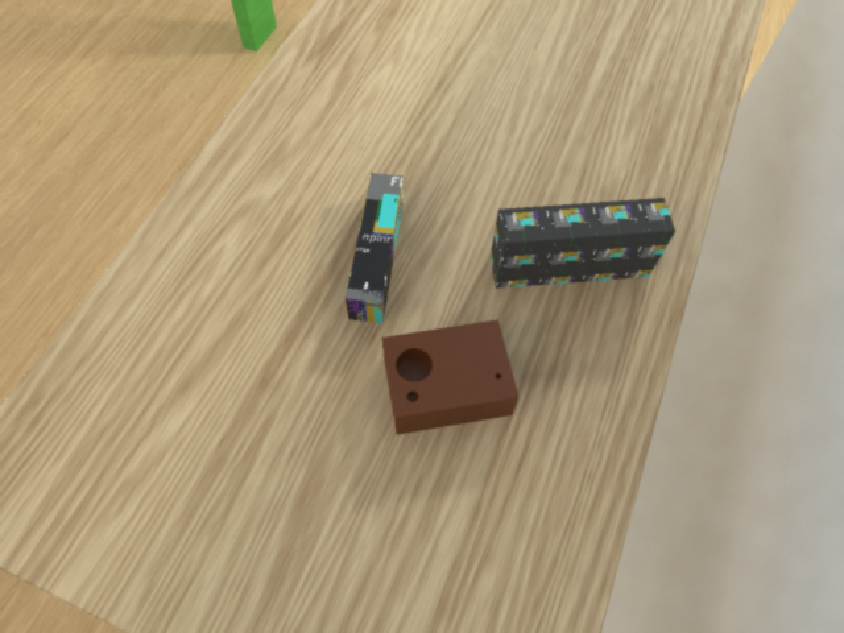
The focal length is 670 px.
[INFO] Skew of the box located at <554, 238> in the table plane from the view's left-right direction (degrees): 6
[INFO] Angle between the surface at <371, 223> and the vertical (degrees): 90
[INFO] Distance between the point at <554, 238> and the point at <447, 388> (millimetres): 205
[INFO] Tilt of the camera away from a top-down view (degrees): 29
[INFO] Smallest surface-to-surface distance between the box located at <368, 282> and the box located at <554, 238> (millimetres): 119
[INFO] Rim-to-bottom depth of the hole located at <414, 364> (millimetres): 25
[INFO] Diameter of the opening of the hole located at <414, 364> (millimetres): 39
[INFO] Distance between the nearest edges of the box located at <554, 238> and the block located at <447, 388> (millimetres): 72
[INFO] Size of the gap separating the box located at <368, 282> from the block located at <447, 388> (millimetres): 45
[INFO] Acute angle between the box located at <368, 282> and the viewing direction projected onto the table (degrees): 5
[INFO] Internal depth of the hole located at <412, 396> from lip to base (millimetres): 10
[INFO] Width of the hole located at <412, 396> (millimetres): 12
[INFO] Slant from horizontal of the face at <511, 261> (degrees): 90
